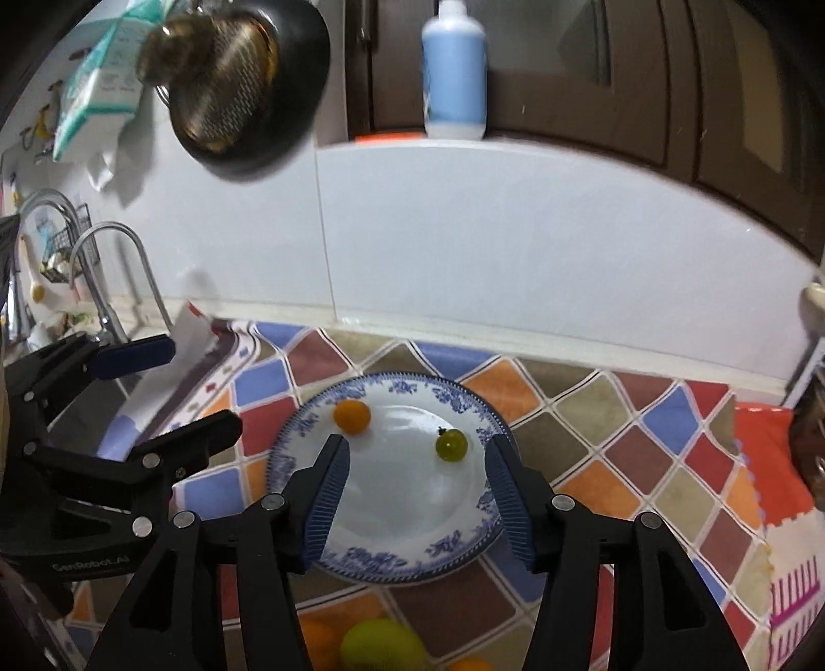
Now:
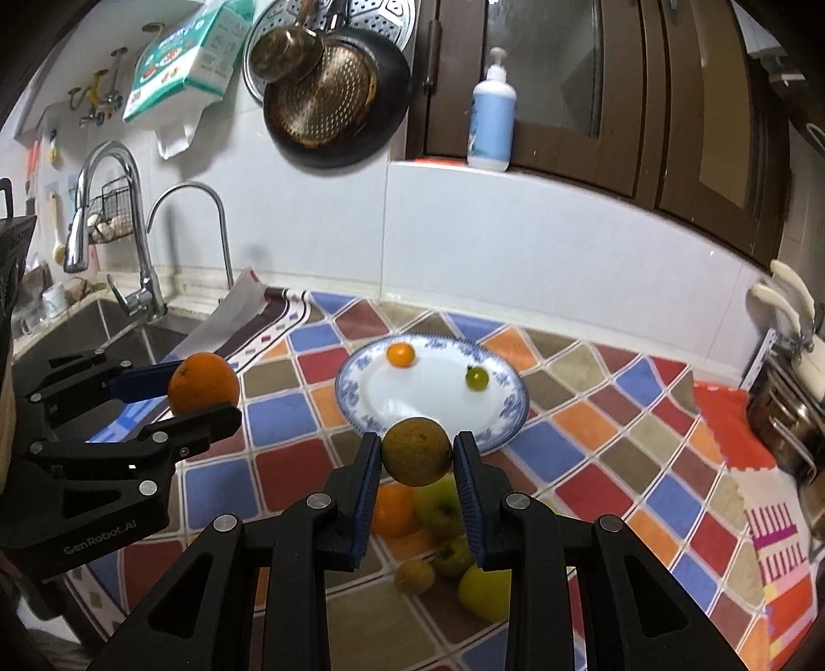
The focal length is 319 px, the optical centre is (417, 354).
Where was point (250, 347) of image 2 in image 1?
[194, 400]
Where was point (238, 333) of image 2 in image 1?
[186, 380]
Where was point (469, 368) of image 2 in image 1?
[442, 432]
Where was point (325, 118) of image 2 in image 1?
[225, 112]
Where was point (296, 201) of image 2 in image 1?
[225, 216]
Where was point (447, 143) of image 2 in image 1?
[401, 110]
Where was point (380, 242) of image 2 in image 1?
[324, 256]
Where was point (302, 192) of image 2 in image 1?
[229, 205]
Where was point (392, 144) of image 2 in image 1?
[318, 125]
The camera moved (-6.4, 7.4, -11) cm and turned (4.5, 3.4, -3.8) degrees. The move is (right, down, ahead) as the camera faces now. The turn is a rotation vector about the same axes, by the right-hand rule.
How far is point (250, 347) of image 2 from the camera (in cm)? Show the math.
In image 1: (194, 400)
Lens distortion: too large to triangulate
Depth by eye ≈ 41.7 cm
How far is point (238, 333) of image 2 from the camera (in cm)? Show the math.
In image 1: (186, 380)
Lens distortion: too large to triangulate
Depth by eye ≈ 44.2 cm
